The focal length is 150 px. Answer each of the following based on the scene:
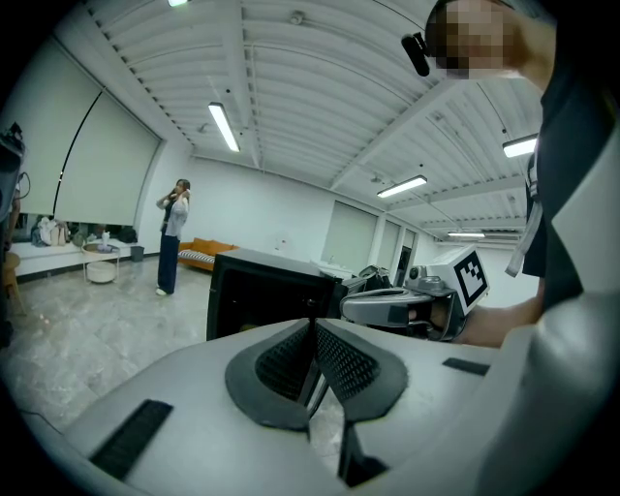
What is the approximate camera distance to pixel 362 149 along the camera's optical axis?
216.1 centimetres

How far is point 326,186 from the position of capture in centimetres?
366.6

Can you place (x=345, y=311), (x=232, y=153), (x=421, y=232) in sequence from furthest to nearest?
(x=421, y=232), (x=232, y=153), (x=345, y=311)

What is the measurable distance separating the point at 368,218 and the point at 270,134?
339.6 centimetres

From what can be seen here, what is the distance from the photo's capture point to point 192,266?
2796 millimetres

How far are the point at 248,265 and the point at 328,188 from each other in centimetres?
367.9

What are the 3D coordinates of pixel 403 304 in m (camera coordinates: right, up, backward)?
(0.099, -0.062, -0.136)

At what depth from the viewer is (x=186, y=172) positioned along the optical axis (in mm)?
2994

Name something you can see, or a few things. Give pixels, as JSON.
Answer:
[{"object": "person", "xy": [172, 238]}]

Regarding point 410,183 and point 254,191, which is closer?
point 410,183

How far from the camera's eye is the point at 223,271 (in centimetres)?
39.0

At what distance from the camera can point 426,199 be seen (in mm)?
2786

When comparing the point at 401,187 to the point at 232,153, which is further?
the point at 232,153

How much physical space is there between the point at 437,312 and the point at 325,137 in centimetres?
273.5

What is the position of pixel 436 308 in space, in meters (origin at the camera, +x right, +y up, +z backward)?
(0.142, -0.070, -0.129)

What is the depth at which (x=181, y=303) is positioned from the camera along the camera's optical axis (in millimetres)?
1518

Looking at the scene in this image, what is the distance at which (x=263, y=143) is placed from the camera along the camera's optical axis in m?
2.558

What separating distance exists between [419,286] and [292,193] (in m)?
3.848
